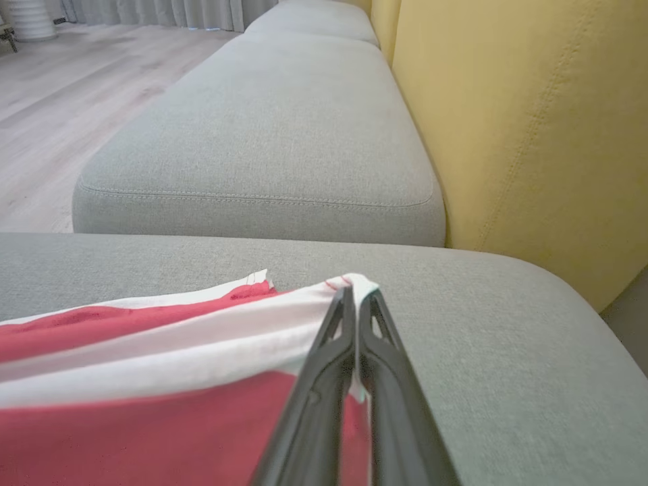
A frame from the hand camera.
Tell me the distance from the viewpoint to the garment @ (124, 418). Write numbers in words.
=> One hundred sixty-eight millimetres
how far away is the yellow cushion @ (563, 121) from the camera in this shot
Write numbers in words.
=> Three hundred thirty-six millimetres
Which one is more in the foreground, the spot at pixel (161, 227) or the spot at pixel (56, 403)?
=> The spot at pixel (56, 403)
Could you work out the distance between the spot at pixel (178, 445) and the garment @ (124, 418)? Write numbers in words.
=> Thirty-one millimetres
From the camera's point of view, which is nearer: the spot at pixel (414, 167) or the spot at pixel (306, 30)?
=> The spot at pixel (414, 167)
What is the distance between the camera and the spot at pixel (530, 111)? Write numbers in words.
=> Three hundred fifty-five millimetres
